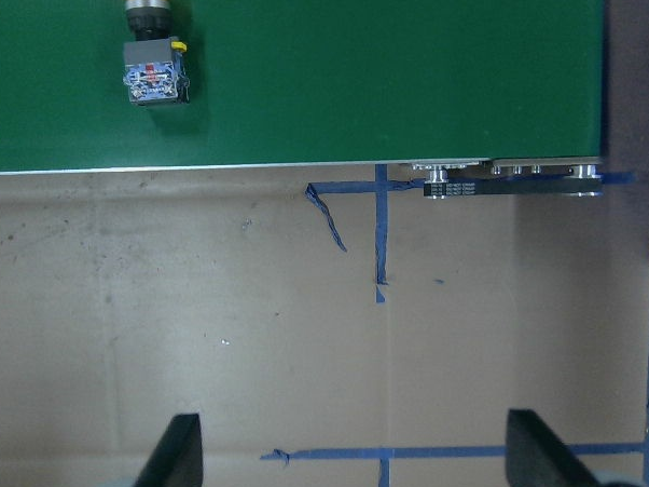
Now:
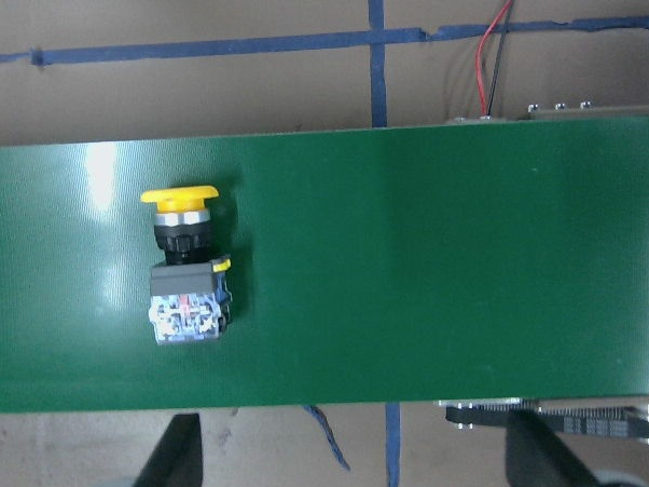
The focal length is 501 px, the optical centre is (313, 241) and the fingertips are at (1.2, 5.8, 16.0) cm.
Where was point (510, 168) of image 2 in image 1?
out of view
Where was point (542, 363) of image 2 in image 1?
[480, 127]
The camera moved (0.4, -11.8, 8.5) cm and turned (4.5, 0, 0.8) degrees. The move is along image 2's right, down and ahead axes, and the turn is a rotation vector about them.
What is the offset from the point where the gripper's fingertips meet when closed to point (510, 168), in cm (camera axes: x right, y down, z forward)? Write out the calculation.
Same point in image 1: out of view, so can't triangulate
Depth by eye: about 27.3 cm
Right of the camera = (x - centre x) * depth / focal length = (510 - 313) * 27.3 / 501 = 10.7 cm
Down from the camera = (y - centre y) * depth / focal length = (168 - 241) * 27.3 / 501 = -4.0 cm
Offset = (right, down, depth) - fingertips = (10.7, -4.0, 27.3) - (1.2, 5.8, 16.0) = (9.5, -9.8, 11.3) cm
Between the fingers? no
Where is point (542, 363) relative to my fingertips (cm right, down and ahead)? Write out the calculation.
Same point in image 1: (480, 127)
Lens distortion: small
Without the rotation = (480, 127) rotated by (-4.5, 0, -0.8) degrees = (476, 165)
Parallax in y = 165 - 363 = -198 px
Pixels from centre = 165 - 241 = -76 px
Depth = (focal length * move down - pixels from centre * move ahead) / parallax = (501 * (-11.8) - (-76) * 8.5) / (-198) = (-5911.8 - (-646)) / (-198) = -5265.8 / (-198) = 26.6 cm
Right of the camera = (x - centre x) * depth / focal length = (542 - 313) * 26.6 / 501 = 12.2 cm
Down from the camera = (y - centre y) * depth / focal length = (363 - 241) * 26.6 / 501 = 6.5 cm
Offset = (right, down, depth) - fingertips = (12.2, 6.5, 26.6) - (1.2, 5.8, 16.0) = (11.0, 0.7, 10.6) cm
Between the fingers? no
